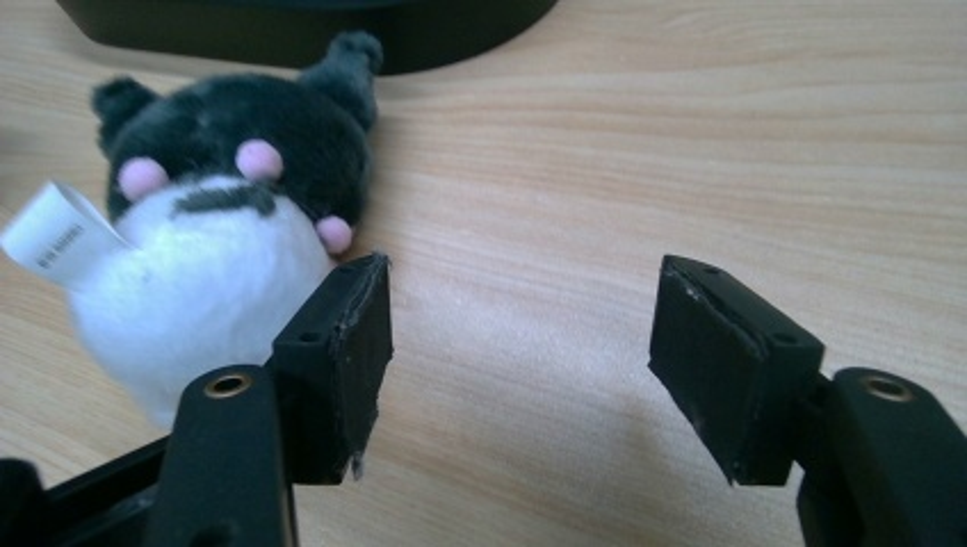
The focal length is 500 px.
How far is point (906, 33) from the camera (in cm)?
17.8
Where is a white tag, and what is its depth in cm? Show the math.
Location: (64, 233)
Opposite edges: (28, 270), (93, 206)
Size in the image = √((93 - 28)² + (270 - 206)²) = 91 px
Physical size ≈ 1.7 cm
Distance from the camera = focal length × physical size / size in the image = 500 × 1.7 / 91 = 9.3 cm
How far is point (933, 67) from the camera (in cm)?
16.7
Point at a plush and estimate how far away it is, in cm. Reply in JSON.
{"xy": [210, 217], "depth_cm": 10.5}
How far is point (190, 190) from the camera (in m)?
0.105
